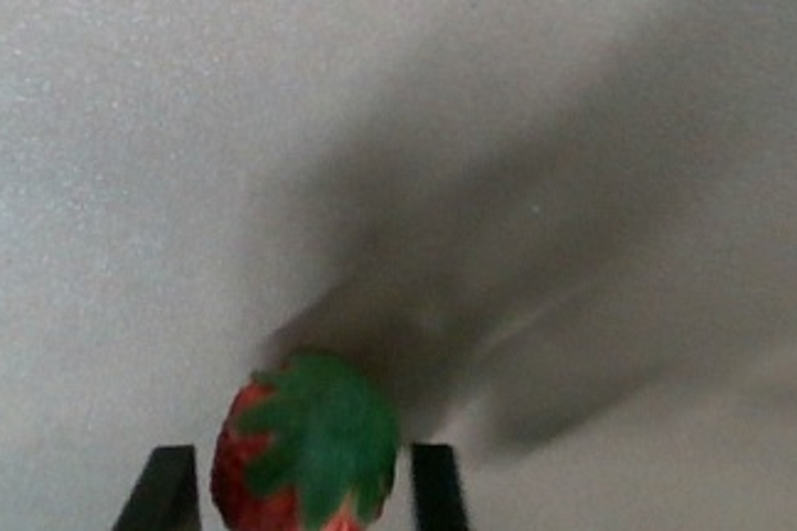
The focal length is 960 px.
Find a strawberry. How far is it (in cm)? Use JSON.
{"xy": [306, 441], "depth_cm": 14.9}
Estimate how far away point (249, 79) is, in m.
0.16
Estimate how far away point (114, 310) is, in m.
0.18
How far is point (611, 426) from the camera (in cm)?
17.1
